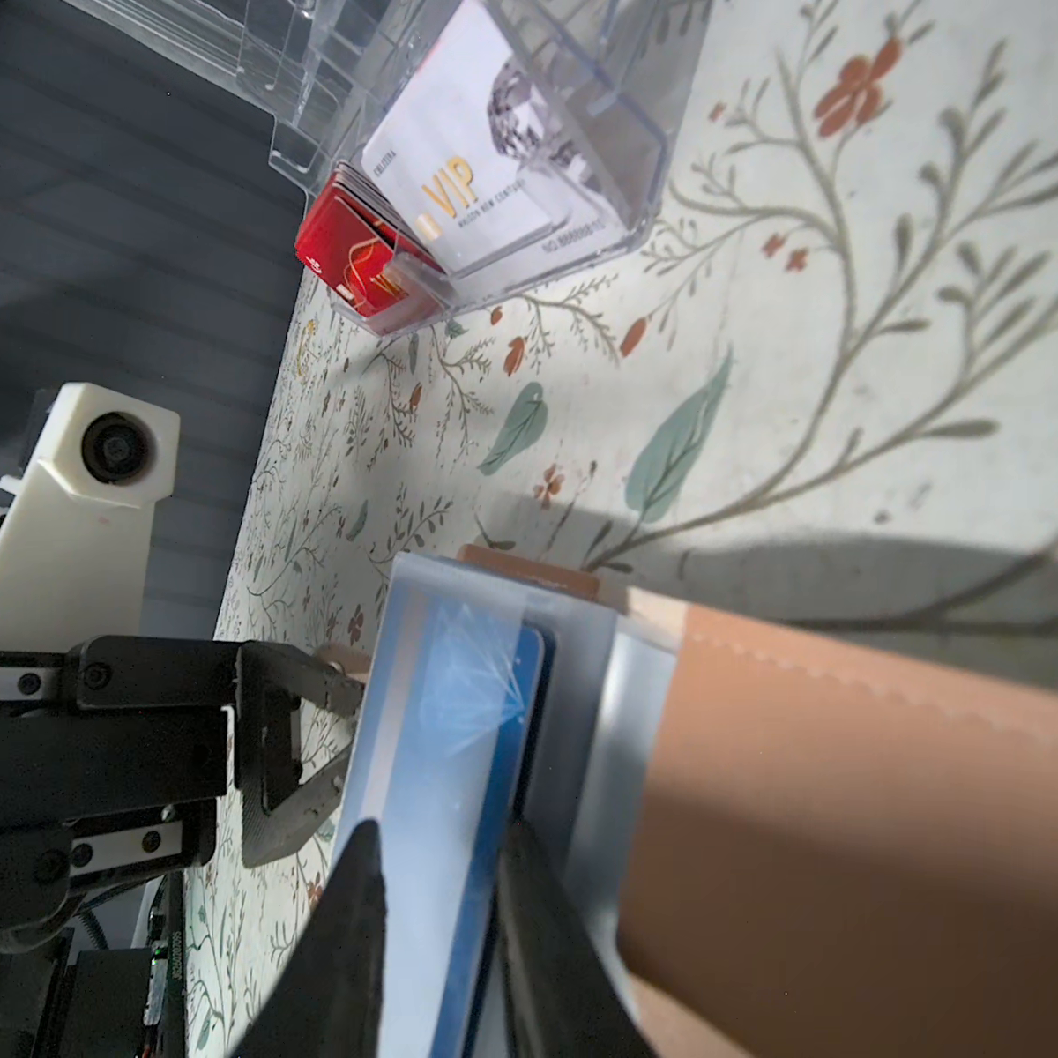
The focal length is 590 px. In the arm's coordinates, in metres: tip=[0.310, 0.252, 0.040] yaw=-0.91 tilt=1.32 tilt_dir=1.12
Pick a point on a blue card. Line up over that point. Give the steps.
Blue card: pixel (454, 733)
Going straight down, the gripper lands at: (472, 856)
Error right in the picture ~ -0.002 m
Error up in the picture ~ 0.020 m
Picture right, in the arm's axes = (cos(yaw), sin(yaw)) = (cos(-0.91), sin(-0.91)) = (0.614, -0.790)
Picture up, in the arm's axes = (-sin(yaw), cos(yaw)) = (0.790, 0.614)
Move = error right * picture right + error up * picture up = -0.002 * (0.614, -0.790) + 0.020 * (0.790, 0.614) = (0.015, 0.014) m
Target = tip + move = (0.310, 0.252) + (0.015, 0.014) = (0.325, 0.266) m
Distance to move = sqrt(0.015**2 + 0.014**2) = 0.021 m
Lined up before moving (within 0.02 m)? 0.021 >= 0.02, so no
